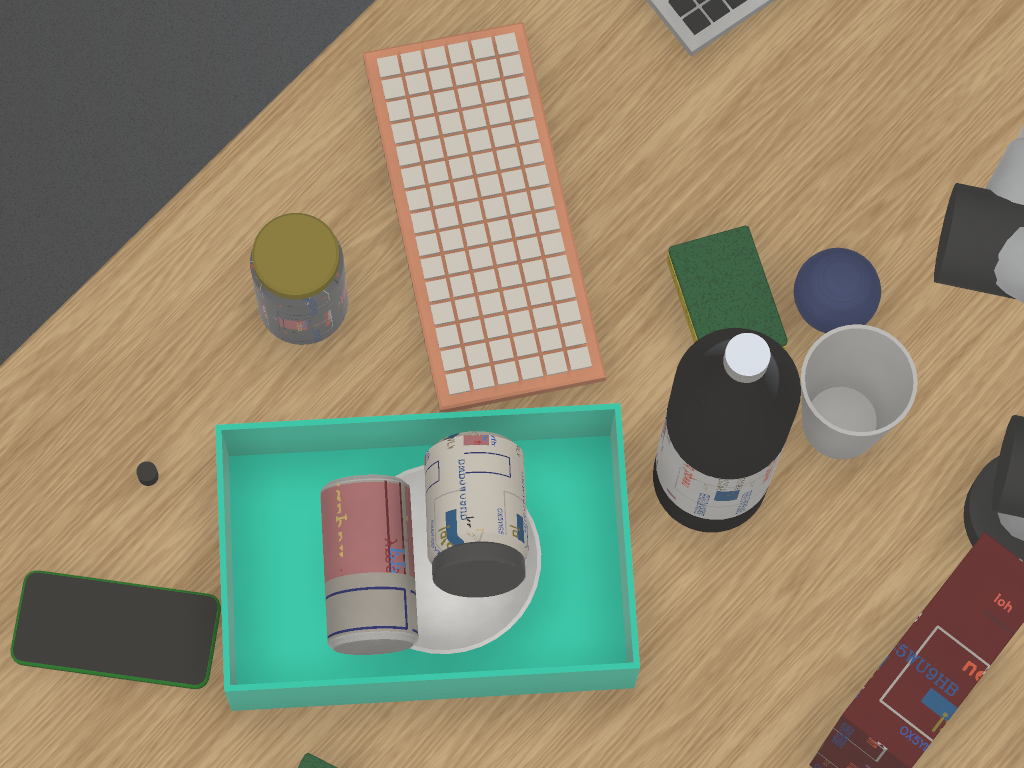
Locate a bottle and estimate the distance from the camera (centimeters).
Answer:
(725,428), 205.0 centimeters

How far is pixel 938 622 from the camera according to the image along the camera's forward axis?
206.3 centimetres

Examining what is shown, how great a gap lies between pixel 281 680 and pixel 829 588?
0.418 meters

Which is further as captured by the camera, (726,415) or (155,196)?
(155,196)

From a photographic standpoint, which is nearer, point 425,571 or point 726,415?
point 726,415

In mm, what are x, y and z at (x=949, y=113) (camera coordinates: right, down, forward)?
(347, -214, 2388)

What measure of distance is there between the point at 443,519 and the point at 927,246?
46.2cm

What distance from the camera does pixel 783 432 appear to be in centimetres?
206.9

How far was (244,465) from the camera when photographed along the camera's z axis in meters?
2.292

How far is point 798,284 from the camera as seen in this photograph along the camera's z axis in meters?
2.297

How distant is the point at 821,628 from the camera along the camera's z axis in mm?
2266

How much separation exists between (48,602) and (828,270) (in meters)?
0.637

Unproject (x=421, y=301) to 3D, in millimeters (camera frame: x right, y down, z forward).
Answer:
(-70, -64, 2321)

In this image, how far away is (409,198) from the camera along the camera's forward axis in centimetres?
234.2

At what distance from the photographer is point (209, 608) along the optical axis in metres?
2.254

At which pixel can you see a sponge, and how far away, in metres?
(724, 285), 2.314 metres

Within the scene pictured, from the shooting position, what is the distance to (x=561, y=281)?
7.625ft

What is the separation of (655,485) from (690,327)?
0.425 ft

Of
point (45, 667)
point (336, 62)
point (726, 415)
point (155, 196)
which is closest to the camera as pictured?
point (726, 415)
